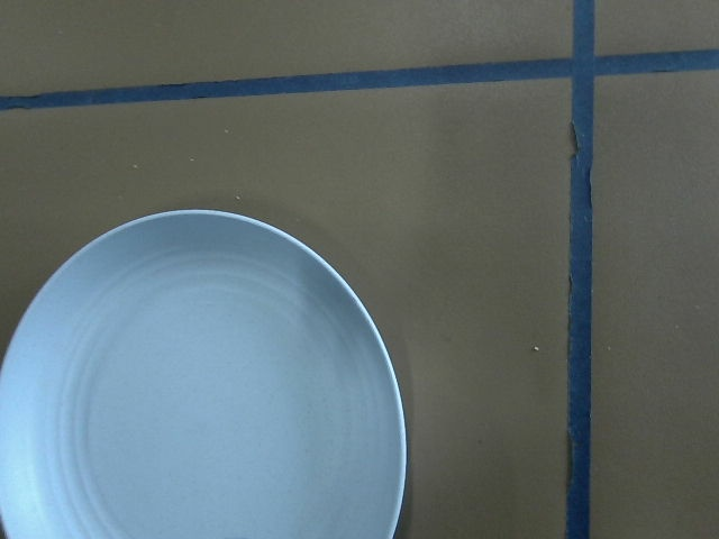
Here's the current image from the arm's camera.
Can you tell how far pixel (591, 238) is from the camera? Estimated at 0.250 m.
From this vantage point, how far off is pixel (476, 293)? Close to 0.259 m.
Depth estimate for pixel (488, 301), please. Pixel (488, 301) sits about 0.258 m away.
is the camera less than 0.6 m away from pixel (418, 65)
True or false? true
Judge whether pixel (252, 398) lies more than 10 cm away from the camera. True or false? true
